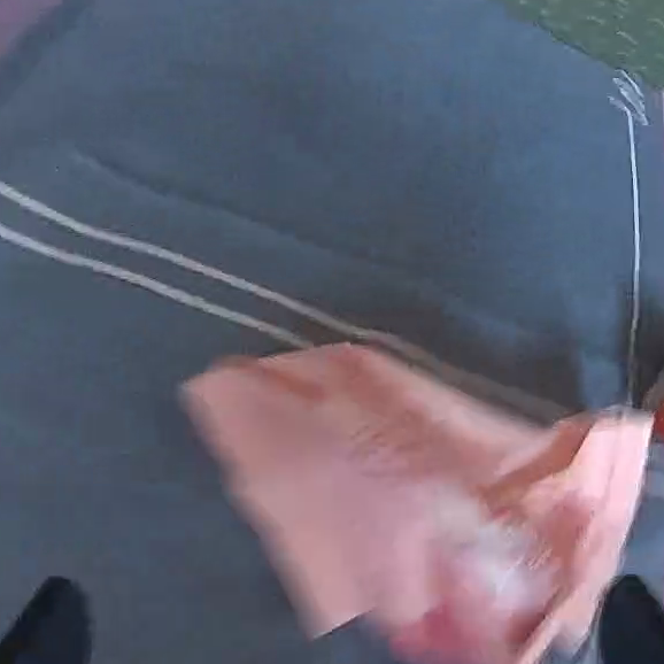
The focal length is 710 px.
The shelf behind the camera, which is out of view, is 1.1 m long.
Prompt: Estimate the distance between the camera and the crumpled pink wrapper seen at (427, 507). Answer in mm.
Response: About 179 mm

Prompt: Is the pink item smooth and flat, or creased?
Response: It is creased.

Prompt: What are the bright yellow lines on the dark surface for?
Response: The lines are whitish, not yellow; their purpose isn't clear.

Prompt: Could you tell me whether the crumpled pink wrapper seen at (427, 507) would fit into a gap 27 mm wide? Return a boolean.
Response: False

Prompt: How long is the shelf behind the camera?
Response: 1.1 m

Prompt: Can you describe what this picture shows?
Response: A blurry, creased pink sheet or wrapper lies over a dark blue-grey surface marked with pale lines, with two dark gripper tips at the bottom corners and a patch of green at the top right.

